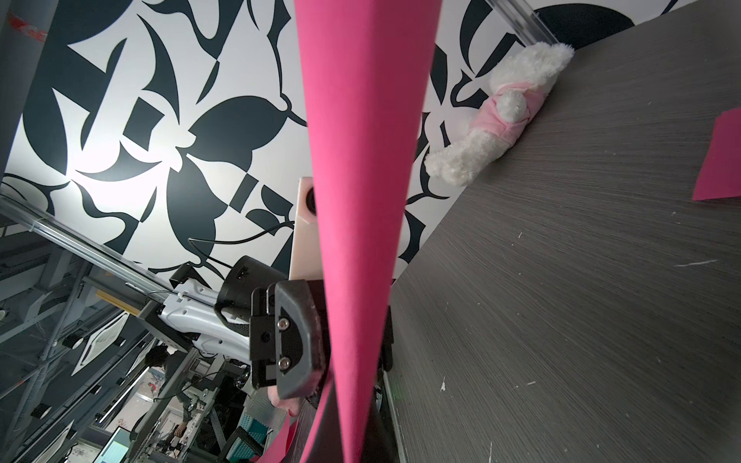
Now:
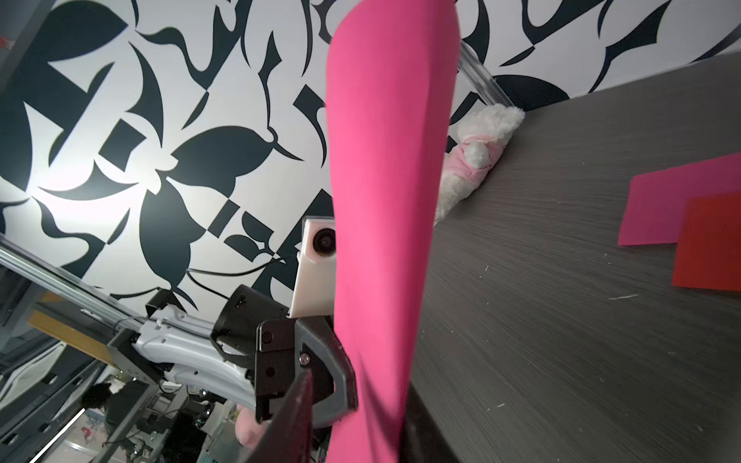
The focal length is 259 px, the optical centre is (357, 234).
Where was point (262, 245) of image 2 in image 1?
[282, 219]
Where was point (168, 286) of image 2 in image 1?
[198, 261]
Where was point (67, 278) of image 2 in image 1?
[111, 255]
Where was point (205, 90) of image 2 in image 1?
[215, 60]
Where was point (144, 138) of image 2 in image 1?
[162, 115]
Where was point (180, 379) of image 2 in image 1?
[207, 347]
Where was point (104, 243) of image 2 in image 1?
[138, 221]
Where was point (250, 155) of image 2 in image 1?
[264, 126]
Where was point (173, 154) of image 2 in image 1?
[190, 130]
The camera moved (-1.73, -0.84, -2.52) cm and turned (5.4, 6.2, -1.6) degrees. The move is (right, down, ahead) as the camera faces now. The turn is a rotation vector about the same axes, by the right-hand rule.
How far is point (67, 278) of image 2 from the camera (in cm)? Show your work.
Same point in image 1: (111, 255)
Lens distortion: small
With the camera's turn undone = (111, 255) rotated by (-5.4, -6.2, 1.6) degrees = (47, 276)
Parallax in x = 47 − 67 = -20 px
Pixels from centre = 47 − 357 = -310 px
Depth = (focal length × move right − pixels from centre × move ahead) / parallax = (259 × (-1.73) − (-310) × (-2.52)) / (-20) = (-448.07 − 781.2) / (-20) = -1229.27 / (-20) = 61.5 cm
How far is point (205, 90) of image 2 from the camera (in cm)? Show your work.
Same point in image 1: (215, 60)
Lens distortion: small, but non-square pixels can throw off triangulation
Estimated depth ≈ 59.5 cm
